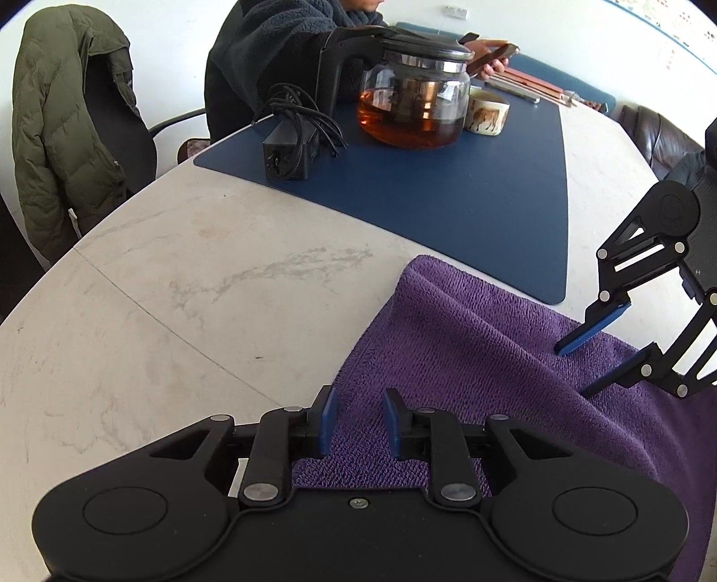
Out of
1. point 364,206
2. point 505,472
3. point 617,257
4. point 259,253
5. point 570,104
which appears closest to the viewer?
point 505,472

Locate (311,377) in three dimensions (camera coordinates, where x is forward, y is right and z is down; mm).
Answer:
(176, -27, 34)

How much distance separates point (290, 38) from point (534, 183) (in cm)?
40.0

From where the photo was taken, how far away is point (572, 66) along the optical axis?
1599mm

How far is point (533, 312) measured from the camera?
21.4 cm

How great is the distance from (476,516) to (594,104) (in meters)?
2.312

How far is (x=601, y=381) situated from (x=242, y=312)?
22.7 centimetres

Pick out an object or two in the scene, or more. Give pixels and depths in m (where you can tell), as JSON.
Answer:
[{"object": "blue mat", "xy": [448, 192], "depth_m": 0.297}, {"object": "glass teapot", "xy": [412, 103]}, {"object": "mug", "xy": [488, 114], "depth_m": 0.388}, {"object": "pale marble table", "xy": [179, 291], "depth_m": 0.203}, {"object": "black power adapter", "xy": [291, 148], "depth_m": 0.260}, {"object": "green jacket", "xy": [58, 134]}]

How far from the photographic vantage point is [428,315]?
0.643 ft

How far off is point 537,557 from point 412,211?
26.4cm

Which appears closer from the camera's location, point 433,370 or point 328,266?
point 433,370

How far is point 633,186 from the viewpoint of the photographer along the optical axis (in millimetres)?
427

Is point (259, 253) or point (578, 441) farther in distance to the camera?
point (259, 253)

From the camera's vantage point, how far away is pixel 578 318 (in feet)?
0.714

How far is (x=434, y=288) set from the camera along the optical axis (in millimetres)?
204

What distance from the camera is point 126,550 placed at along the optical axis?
0.035 m

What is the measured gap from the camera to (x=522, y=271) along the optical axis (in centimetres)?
24.0

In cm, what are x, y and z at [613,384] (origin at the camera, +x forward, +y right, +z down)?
(18.2, 17.4, 5.0)
